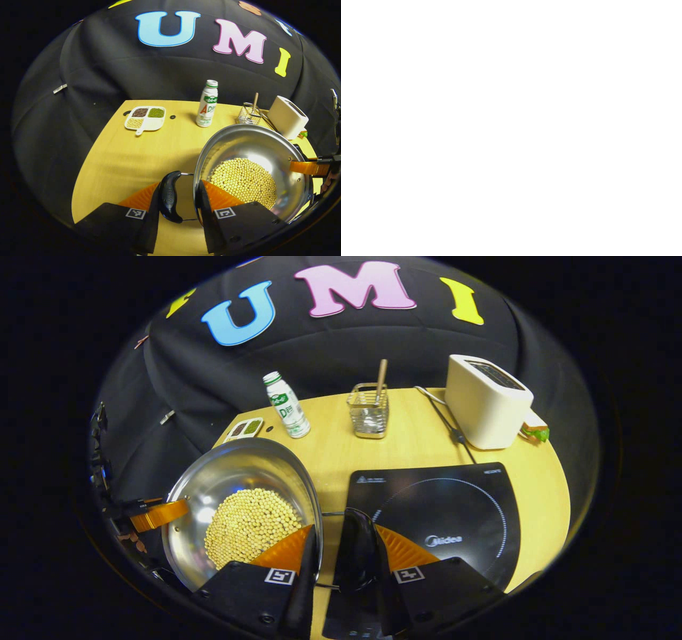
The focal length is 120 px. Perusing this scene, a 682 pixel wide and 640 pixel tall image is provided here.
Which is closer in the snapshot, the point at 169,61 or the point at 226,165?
the point at 226,165

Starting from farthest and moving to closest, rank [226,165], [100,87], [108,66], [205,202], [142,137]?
[100,87] → [108,66] → [142,137] → [226,165] → [205,202]

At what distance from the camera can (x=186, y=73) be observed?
0.556 metres

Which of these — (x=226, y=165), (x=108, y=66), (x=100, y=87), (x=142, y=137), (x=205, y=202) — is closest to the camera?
(x=205, y=202)

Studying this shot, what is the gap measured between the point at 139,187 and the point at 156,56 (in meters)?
0.638

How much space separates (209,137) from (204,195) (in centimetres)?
32.9

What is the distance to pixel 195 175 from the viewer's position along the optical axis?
0.125m

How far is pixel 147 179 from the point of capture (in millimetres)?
278

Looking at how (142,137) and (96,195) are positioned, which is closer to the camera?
(96,195)

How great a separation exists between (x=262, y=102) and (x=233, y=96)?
246mm

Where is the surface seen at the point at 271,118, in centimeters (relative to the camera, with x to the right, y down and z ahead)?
(56.3, -6.5, 45.2)

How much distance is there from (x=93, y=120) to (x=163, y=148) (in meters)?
0.578

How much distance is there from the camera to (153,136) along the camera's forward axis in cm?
40.5

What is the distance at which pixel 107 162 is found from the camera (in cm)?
31.0

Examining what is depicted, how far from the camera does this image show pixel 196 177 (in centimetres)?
12.6

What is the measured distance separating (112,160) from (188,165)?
239mm

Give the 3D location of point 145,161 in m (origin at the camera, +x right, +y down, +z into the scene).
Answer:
(-0.078, 0.114, 0.323)

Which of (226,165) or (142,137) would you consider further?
(142,137)

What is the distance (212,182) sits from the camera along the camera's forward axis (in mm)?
182

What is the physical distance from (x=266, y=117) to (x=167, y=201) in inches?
27.50

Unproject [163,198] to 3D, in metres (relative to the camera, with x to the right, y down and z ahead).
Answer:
(-0.009, 0.084, 0.099)

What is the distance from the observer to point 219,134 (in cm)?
18.3

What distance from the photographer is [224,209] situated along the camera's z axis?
0.061 metres
